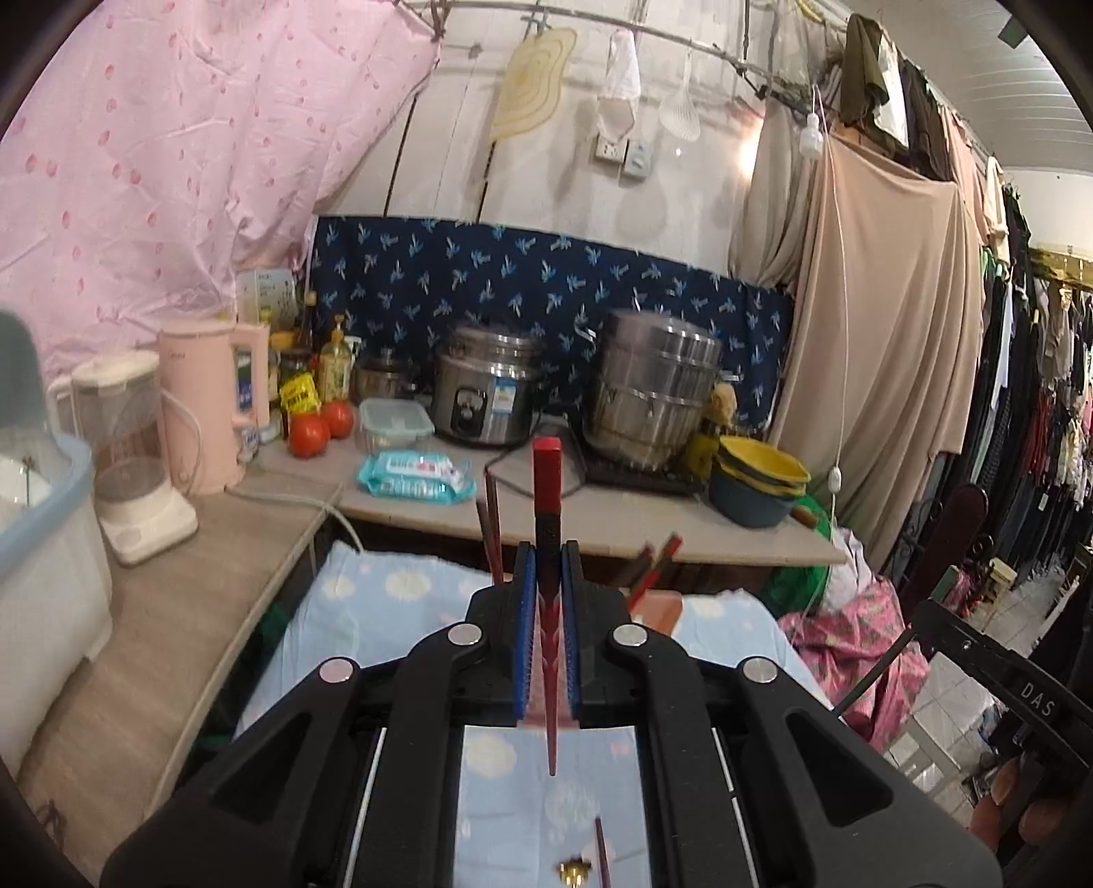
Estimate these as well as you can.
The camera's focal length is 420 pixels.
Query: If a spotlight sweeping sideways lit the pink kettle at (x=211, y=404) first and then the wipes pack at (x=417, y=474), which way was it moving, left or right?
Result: right
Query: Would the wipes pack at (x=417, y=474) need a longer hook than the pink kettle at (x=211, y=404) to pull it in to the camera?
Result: yes
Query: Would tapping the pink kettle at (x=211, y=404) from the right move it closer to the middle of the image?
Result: no
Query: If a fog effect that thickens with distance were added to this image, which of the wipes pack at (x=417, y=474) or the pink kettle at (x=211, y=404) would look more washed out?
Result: the wipes pack
